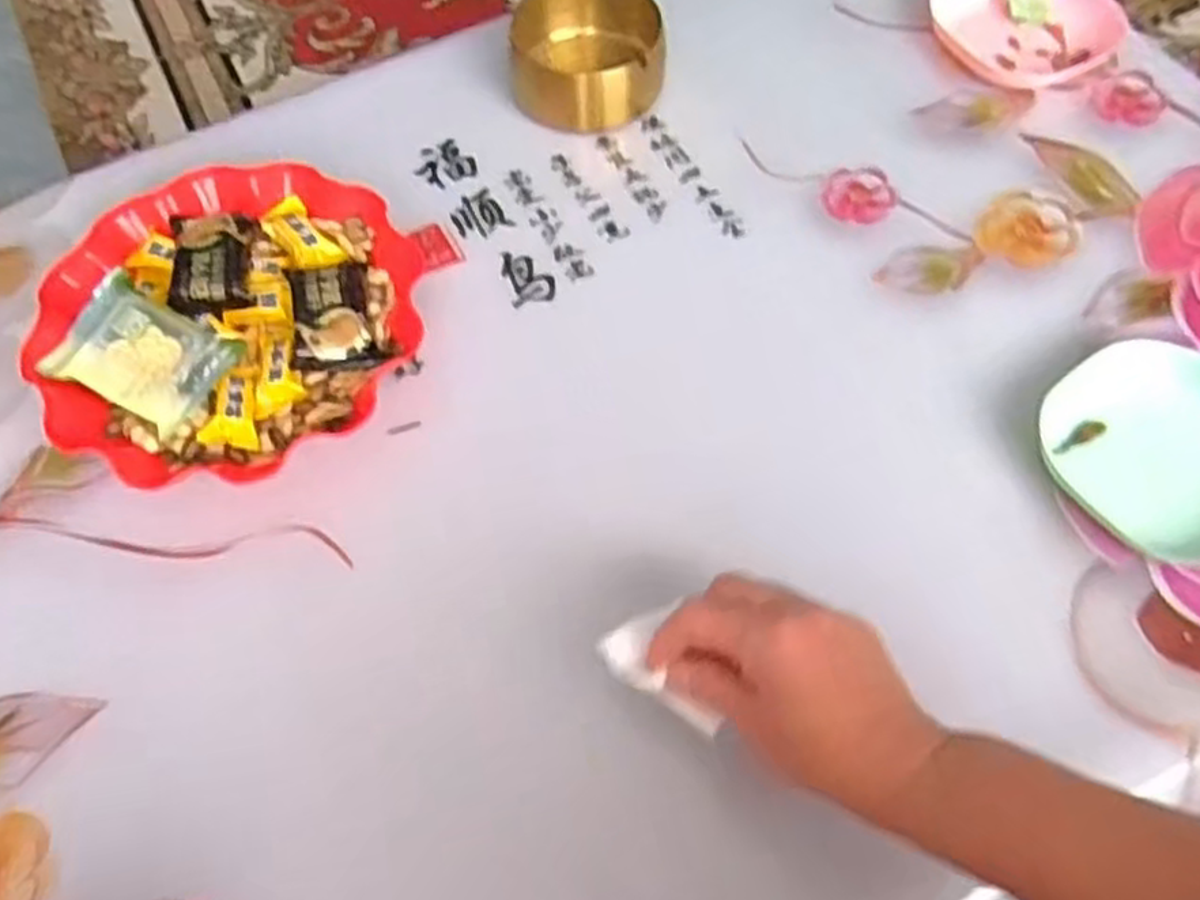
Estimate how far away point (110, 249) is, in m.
0.57
